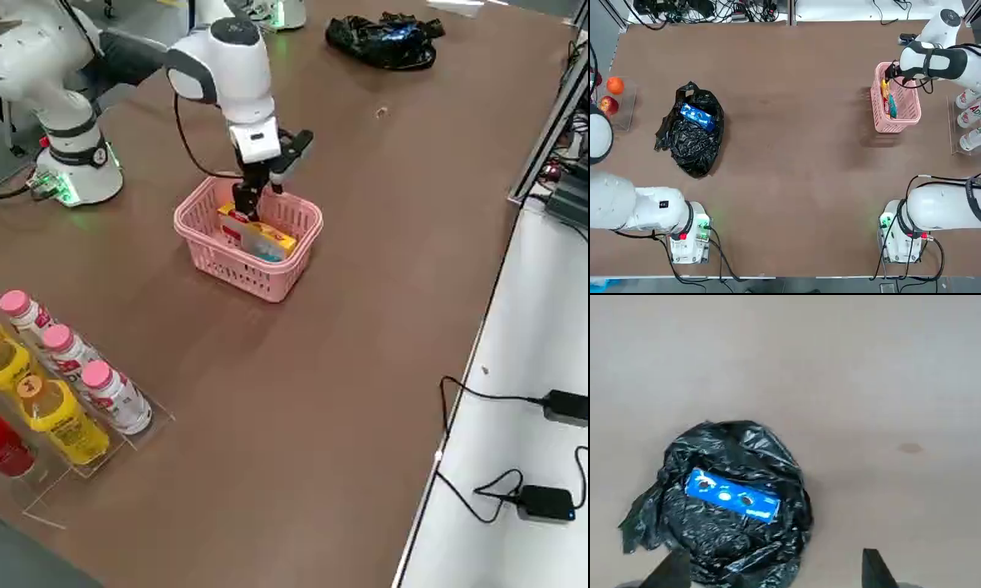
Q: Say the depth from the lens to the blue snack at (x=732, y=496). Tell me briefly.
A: 22.0in from the camera.
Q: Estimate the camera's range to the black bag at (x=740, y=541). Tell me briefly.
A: I'd say 24.8in.
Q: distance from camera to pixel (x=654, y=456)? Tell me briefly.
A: Pixel (x=654, y=456) sits about 23.7in away.
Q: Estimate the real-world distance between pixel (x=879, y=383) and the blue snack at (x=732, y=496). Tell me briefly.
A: I'd say 14.8in.
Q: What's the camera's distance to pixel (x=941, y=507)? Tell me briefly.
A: Depth: 25.9in.
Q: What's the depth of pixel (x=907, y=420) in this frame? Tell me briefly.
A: Roughly 24.6in.
